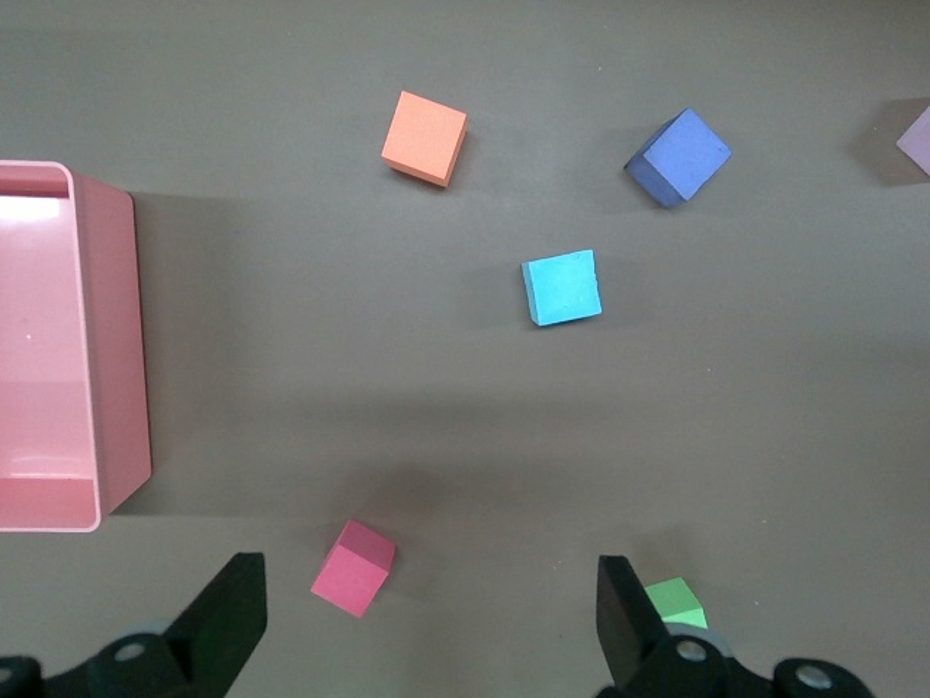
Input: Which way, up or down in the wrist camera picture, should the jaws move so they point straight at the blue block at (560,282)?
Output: Up.
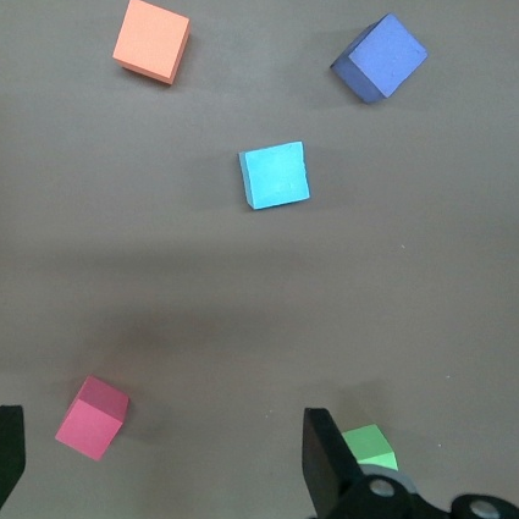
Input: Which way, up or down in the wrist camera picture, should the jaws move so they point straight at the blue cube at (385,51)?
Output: Up.
